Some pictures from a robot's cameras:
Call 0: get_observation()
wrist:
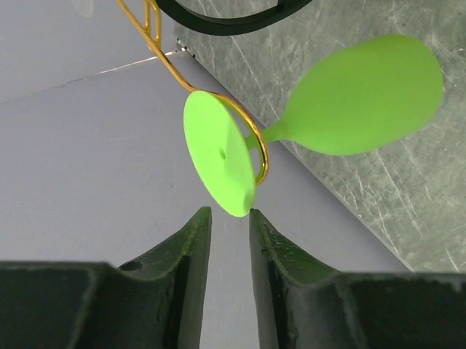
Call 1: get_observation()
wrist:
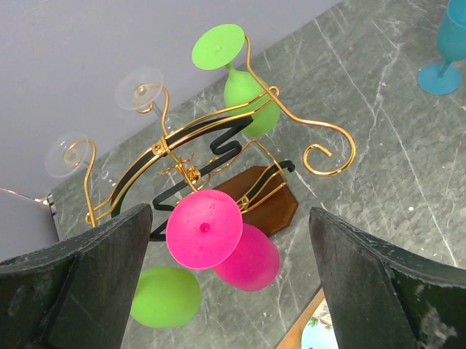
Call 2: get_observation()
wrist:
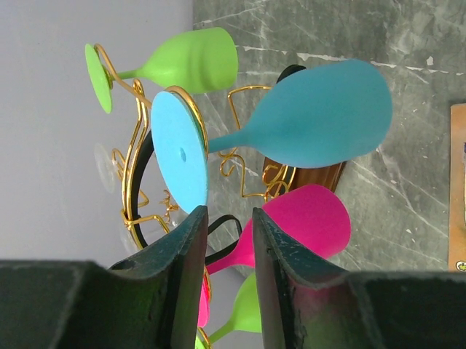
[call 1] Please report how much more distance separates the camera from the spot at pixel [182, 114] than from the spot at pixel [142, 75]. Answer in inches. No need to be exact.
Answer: 12 inches
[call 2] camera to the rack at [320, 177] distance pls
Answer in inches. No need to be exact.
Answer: 17 inches
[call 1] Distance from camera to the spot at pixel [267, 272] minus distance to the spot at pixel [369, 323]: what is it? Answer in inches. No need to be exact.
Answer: 11 inches
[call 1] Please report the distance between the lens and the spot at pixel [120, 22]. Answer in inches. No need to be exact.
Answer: 19 inches
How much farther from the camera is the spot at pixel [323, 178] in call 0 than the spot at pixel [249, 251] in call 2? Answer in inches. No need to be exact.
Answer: 8 inches
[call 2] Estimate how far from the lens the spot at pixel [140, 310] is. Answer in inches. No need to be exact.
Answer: 2 inches
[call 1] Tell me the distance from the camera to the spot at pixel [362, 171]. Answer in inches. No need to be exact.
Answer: 21 inches
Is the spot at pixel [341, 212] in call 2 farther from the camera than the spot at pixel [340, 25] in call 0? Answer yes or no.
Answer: No
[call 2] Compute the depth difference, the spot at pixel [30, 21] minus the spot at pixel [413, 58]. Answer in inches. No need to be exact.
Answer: 4 inches
